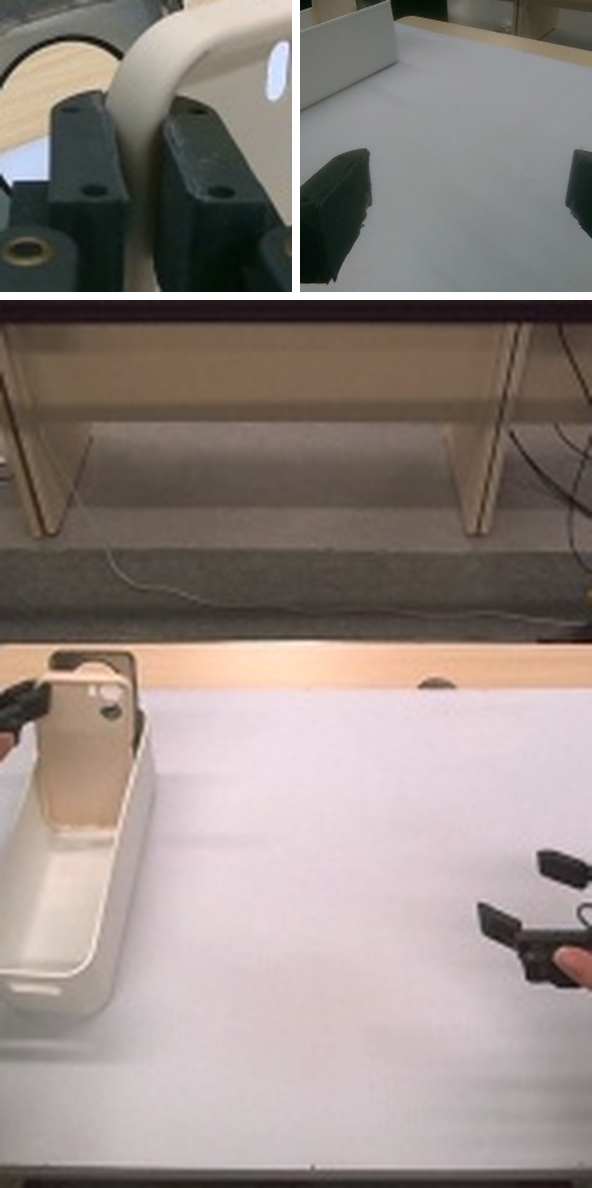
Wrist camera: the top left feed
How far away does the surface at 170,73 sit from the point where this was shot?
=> Estimated at 10.6 cm.
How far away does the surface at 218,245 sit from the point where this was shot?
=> Estimated at 8.0 cm.
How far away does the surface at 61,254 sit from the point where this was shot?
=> Estimated at 7.0 cm.
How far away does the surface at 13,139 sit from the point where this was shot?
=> Estimated at 37.5 cm.
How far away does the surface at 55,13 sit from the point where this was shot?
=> Estimated at 17.6 cm.
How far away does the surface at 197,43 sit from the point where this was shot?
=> Estimated at 11.2 cm.
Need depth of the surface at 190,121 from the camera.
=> 10.0 cm.
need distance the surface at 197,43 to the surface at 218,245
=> Around 4.4 cm.
